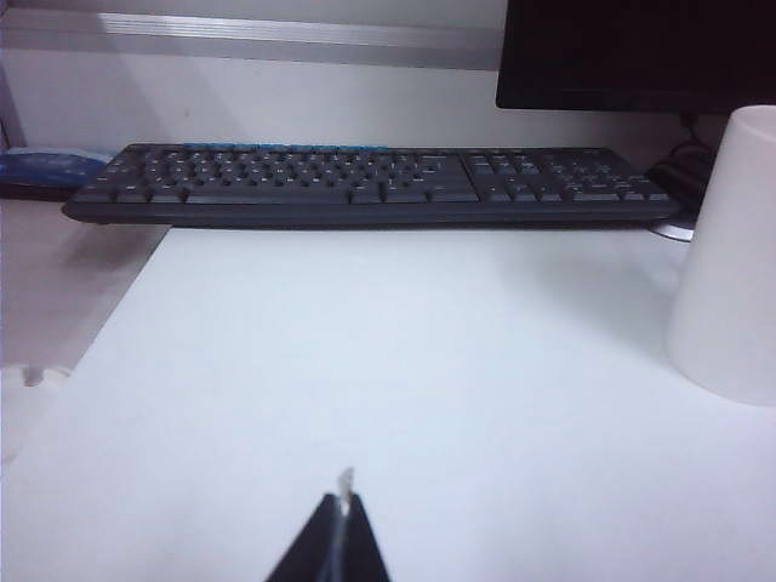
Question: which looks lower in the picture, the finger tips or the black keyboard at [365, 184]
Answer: the finger tips

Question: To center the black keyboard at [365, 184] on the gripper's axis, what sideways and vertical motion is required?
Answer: left by 1.9 centimetres, then down by 5.2 centimetres

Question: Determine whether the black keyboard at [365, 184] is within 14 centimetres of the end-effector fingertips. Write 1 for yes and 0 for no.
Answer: 0

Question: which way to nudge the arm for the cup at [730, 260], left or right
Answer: right

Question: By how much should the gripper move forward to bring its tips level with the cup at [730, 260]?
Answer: approx. 15.8 centimetres

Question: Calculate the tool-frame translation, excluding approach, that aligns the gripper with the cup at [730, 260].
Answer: right by 15.5 centimetres, then down by 2.7 centimetres

